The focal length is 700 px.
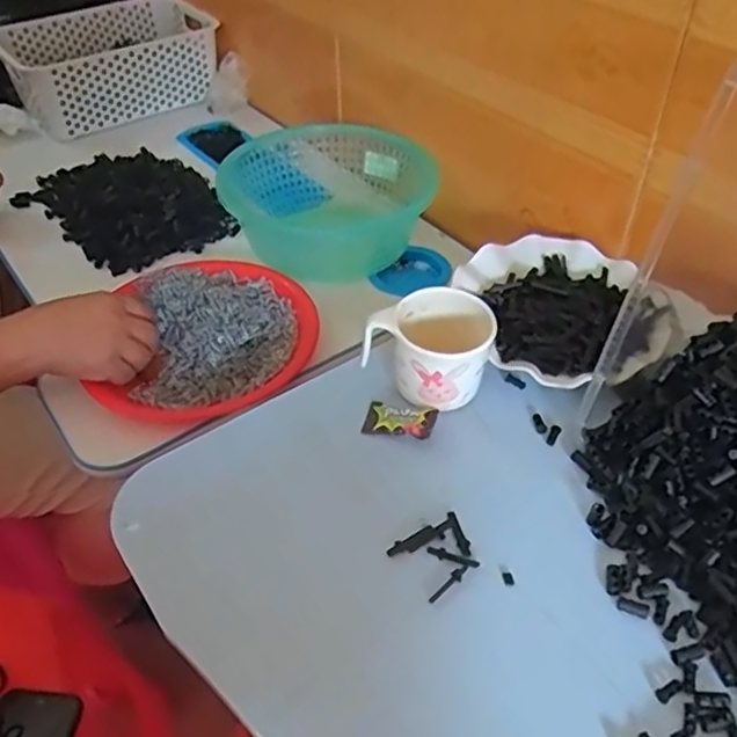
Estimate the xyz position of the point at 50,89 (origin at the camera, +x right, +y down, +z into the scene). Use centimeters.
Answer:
(-46.3, -40.6, 101.6)

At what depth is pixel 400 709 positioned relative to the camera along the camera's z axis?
394 millimetres

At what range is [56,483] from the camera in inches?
32.06

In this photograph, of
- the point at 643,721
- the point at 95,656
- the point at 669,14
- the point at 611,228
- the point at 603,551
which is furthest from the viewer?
the point at 95,656

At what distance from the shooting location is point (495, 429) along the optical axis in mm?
537

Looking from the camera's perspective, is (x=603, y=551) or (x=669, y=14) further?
(x=669, y=14)

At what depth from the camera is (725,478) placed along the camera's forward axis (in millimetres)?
464

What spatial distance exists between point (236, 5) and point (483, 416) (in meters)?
0.880

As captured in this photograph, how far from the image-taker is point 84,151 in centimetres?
109.3

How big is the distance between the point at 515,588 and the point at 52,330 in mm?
447

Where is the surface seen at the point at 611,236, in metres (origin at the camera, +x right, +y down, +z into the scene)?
(0.231, -0.125, 0.664)

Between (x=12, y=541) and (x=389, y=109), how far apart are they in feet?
2.468

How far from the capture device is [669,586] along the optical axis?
0.445 m

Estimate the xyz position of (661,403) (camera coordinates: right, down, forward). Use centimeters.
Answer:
(21.1, 2.5, 50.3)

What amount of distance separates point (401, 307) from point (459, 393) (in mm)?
79

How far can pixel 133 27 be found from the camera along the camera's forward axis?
3.890 ft

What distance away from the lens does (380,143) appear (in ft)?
2.774

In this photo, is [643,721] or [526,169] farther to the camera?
[526,169]

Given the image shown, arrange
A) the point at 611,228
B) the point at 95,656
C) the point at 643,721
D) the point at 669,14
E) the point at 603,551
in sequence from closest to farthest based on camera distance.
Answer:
the point at 643,721, the point at 603,551, the point at 669,14, the point at 611,228, the point at 95,656

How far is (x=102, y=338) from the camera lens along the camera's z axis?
0.629 metres

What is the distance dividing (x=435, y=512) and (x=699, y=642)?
0.584 feet

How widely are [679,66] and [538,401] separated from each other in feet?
0.906

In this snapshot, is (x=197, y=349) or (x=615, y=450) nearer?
(x=615, y=450)
